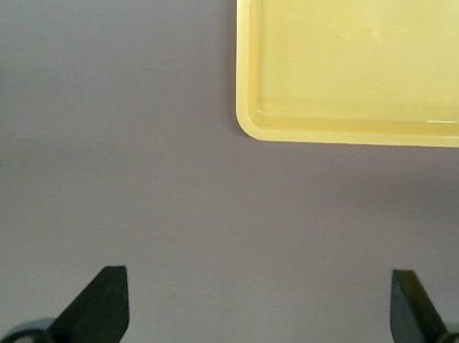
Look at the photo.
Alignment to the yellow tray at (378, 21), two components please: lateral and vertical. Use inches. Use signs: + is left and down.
-4.7, -5.1
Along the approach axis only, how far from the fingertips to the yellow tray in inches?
15.8
